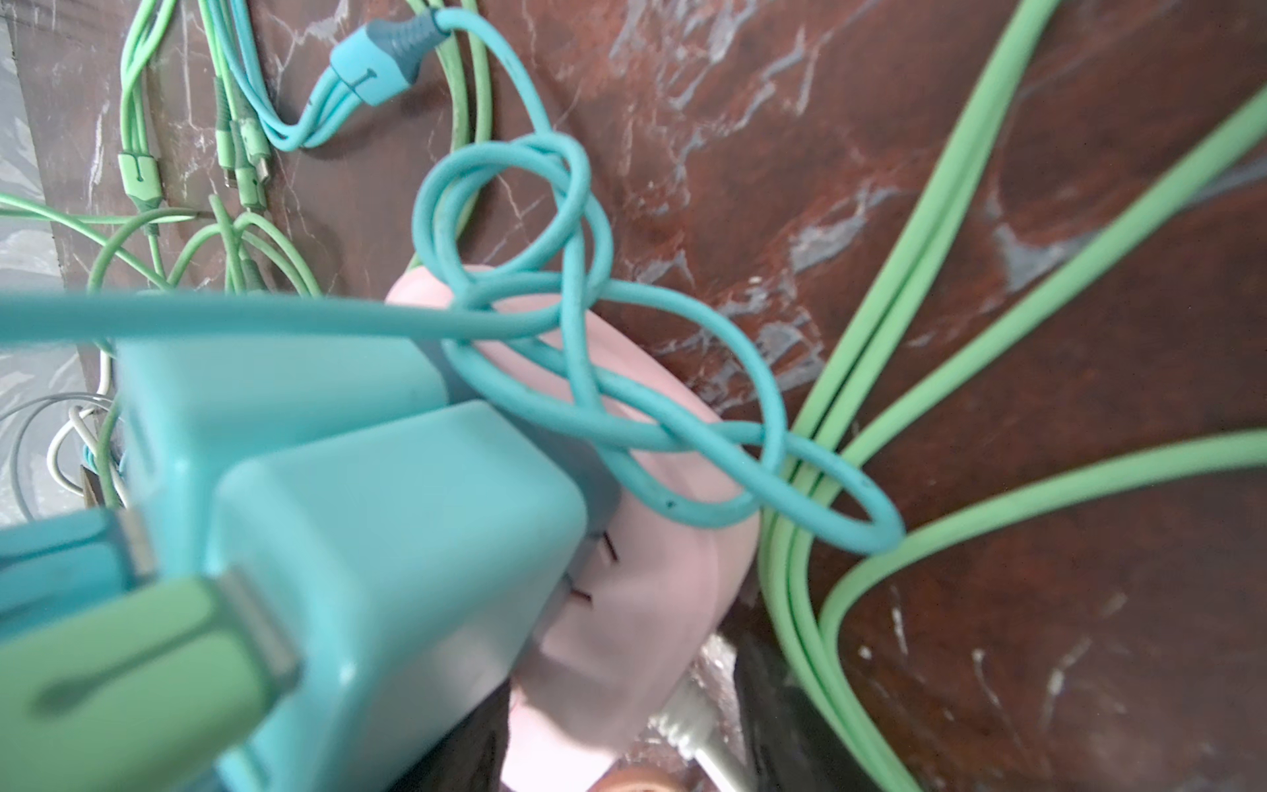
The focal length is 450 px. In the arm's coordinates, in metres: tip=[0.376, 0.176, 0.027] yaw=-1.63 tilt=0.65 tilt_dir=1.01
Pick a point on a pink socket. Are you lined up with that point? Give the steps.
Pink socket: pixel (638, 618)
Going straight down, the gripper lands at: (611, 653)
Offset right in the picture ≈ 0.011 m
Offset up in the picture ≈ 0.017 m
Picture right, in the arm's axes = (cos(yaw), sin(yaw)) = (cos(-1.63), sin(-1.63)) = (-0.059, -0.998)
Picture up, in the arm's axes = (-sin(yaw), cos(yaw)) = (0.998, -0.059)
Move = offset right · picture right + offset up · picture up = 0.011 · (-0.059, -0.998) + 0.017 · (0.998, -0.059) = (0.016, -0.012) m
Target = tip + move = (0.376, 0.176) + (0.016, -0.012) = (0.392, 0.164) m
Length of the move = √(0.016² + (-0.012)²) = 0.02000 m
Lined up (within 0.02 m)? 0.02000 ≥ 0.02, so no
